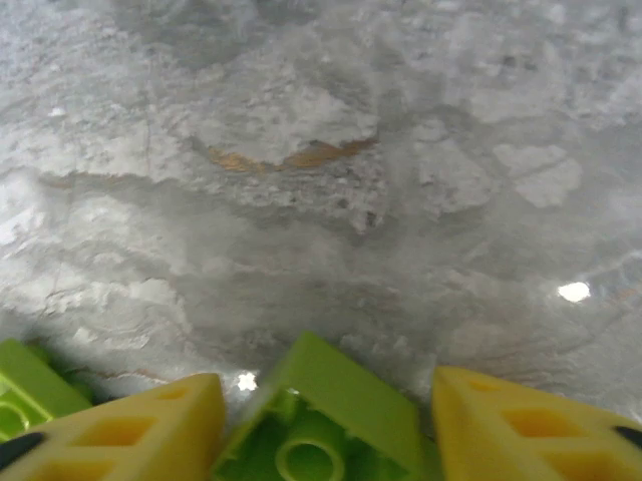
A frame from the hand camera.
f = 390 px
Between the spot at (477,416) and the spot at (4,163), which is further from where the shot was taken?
spot at (4,163)
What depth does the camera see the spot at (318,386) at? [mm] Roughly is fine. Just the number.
79
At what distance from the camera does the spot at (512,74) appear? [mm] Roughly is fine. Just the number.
72
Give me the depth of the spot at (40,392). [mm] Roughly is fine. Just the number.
99
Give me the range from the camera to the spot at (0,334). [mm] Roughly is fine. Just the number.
111
